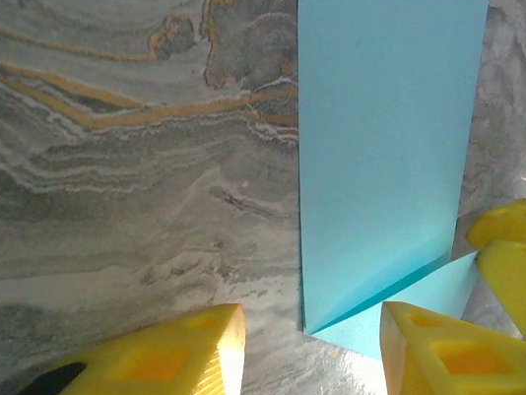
Question: In gripper coordinates, how is the paper at [389, 47] offset from the fingertips? Use a full sentence.
Answer: In the end effector's own frame, reaching the paper at [389, 47] takes a move of 23 millimetres right, 57 millimetres up and 53 millimetres forward.

